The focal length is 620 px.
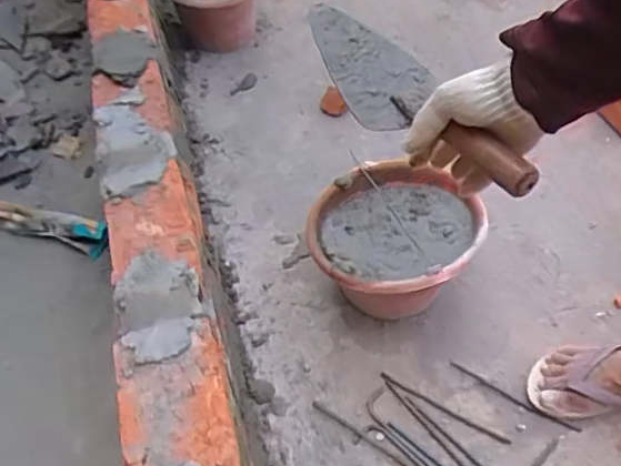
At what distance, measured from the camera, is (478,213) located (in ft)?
2.862

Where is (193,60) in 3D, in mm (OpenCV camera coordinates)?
(-254, -376, 1342)

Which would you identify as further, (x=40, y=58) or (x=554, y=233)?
(x=40, y=58)

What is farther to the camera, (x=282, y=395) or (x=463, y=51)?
(x=463, y=51)

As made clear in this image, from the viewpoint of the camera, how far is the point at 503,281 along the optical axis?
997 millimetres

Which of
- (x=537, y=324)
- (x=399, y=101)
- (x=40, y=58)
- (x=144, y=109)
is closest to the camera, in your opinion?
(x=399, y=101)

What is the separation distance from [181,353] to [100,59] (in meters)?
0.500

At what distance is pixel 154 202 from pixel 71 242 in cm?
35.5

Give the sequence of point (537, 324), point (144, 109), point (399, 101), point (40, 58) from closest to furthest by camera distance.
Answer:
point (399, 101) < point (144, 109) < point (537, 324) < point (40, 58)

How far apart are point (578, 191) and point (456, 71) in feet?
1.406

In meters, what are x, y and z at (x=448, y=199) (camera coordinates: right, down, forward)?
(0.208, -0.051, 0.935)

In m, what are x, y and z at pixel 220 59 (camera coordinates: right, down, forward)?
(-0.197, -0.380, 1.345)

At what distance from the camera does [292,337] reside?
95.4cm

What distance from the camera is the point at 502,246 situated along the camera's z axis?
103.1cm

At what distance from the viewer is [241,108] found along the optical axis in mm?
1256

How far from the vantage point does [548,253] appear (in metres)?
1.025

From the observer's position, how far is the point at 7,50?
1378 millimetres

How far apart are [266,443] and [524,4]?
1162 mm

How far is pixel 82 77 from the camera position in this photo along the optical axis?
4.350ft

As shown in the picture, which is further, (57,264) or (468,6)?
(468,6)

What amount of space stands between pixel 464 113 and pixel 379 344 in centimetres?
49.9

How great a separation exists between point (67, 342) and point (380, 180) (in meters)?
0.521

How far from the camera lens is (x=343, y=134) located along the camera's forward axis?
1.195m
